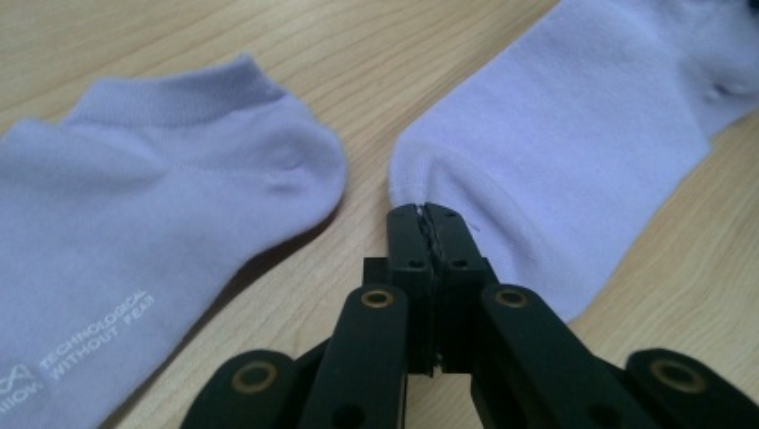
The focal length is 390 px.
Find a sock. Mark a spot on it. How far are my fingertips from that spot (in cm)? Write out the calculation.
Where the fingertips would meet: at (414, 221), depth ~ 11.2 cm
Sock: at (185, 172), depth ~ 12.8 cm
Ahead = object depth - fingertip depth = 12.8 - 11.2 = 1.6 cm
Right of the fingertips ~ -7.4 cm
Down from the fingertips ~ -1.6 cm
Straight-line distance = sqrt(ahead**2 + right**2 + down**2) = sqrt(1.6**2 + (-7.4)**2 + (-1.6)**2) = 7.7 cm
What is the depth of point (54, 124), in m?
0.14
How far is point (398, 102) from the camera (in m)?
0.16
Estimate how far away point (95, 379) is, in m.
0.10
